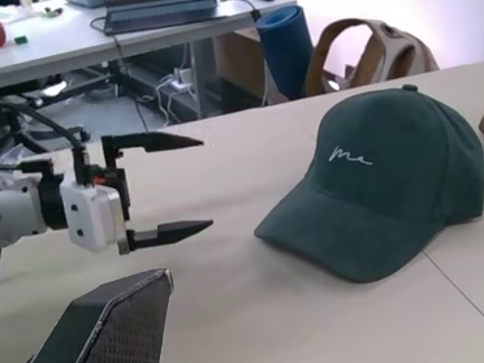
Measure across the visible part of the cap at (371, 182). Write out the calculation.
Physical size ≈ 15.1 cm
Edges: (316, 149), (444, 227)
Size in pixels = sqrt((444 - 316)^2 + (227 - 149)^2) = 150 px
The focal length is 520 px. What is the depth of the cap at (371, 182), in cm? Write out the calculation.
Distance from the camera = focal length * physical size / size in pixels = 520 * 15.1 / 150 = 52.3 cm
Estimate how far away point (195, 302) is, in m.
0.457
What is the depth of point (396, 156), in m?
0.483
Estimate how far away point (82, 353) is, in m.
0.067
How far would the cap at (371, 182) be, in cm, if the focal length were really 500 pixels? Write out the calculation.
Distance from the camera = focal length * physical size / size in pixels = 500 * 15.1 / 150 = 50.3 cm
